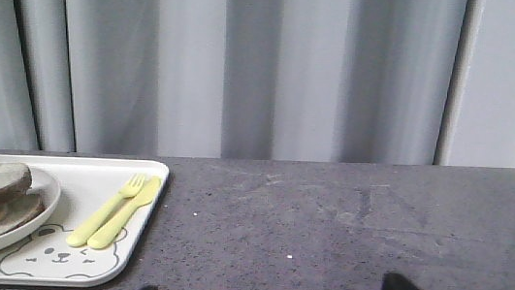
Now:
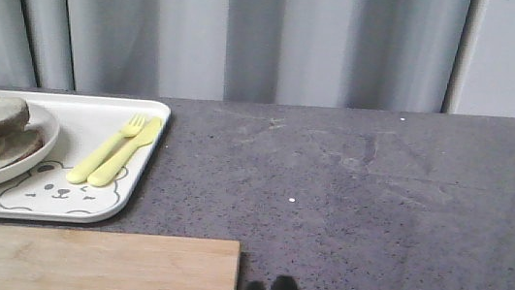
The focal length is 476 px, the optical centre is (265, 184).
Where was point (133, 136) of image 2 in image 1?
[132, 196]
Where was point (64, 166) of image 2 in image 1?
[64, 229]
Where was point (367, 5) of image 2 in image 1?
[356, 65]
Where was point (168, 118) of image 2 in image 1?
[167, 177]
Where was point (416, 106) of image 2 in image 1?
[408, 158]
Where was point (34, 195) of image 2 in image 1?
[35, 260]
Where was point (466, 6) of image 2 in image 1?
[451, 64]
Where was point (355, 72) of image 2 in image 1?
[348, 127]
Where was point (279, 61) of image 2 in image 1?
[274, 119]
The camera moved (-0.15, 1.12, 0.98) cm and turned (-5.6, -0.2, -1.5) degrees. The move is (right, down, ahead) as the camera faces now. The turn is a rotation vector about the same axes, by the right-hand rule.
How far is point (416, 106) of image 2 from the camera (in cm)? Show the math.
Same point in image 1: (408, 158)
Lens distortion: small
With the camera's turn undone = (408, 158) rotated by (5.6, 0.2, 1.5) degrees = (412, 115)
Shift in y = 115 - 106 = 9 px, too small to triangulate
Depth by eye ≈ 71.3 cm
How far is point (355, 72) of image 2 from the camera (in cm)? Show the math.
Same point in image 1: (348, 127)
Lens distortion: small
With the camera's turn undone = (348, 127) rotated by (5.6, 0.2, 1.5) degrees = (353, 81)
Shift in y = 81 - 72 = 9 px, too small to triangulate
Depth by eye ≈ 68.9 cm
